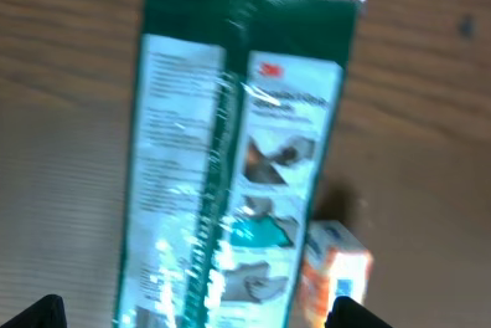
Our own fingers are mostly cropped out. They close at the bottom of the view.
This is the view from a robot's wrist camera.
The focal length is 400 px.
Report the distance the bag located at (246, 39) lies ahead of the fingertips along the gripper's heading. about 0.203 m
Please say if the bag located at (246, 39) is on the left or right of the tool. right
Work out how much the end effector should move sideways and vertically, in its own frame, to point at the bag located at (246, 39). right by 0.035 m, up by 0.036 m
